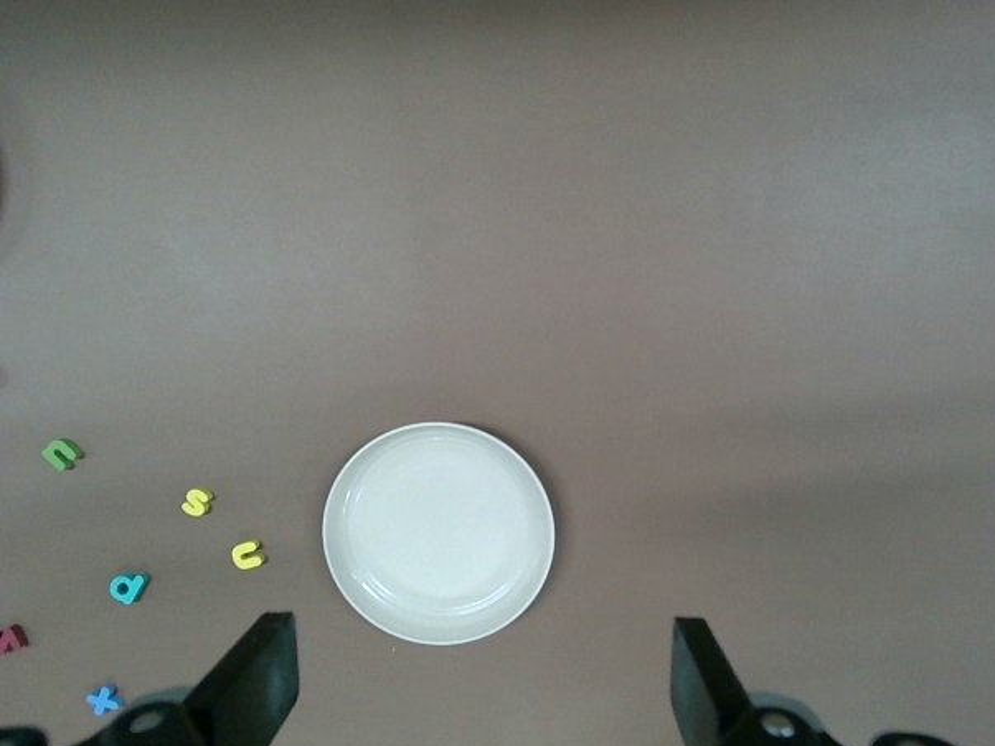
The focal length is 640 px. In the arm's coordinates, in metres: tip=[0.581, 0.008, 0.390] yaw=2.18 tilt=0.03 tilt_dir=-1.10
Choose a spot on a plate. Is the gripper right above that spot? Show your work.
Plate: at (438, 515)
Going straight down, the gripper lands at: (528, 417)
Offset right in the image ~ -0.081 m
Offset up in the image ~ -0.085 m
Image right, in the arm's axes = (cos(yaw), sin(yaw)) = (cos(2.18), sin(2.18)) = (-0.572, 0.820)
Image up, in the arm's axes = (-sin(yaw), cos(yaw)) = (-0.820, -0.572)
Move = offset right * image right + offset up * image up = -0.081 * (-0.572, 0.820) + (-0.085) * (-0.820, -0.572) = (0.116, -0.018) m
Target = tip + move = (0.581, 0.008) + (0.116, -0.018) = (0.697, -0.010) m
Distance to move = sqrt(0.116**2 + (-0.018)**2) = 0.117 m
Lined up (within 0.02 m)? 0.117 >= 0.02, so no
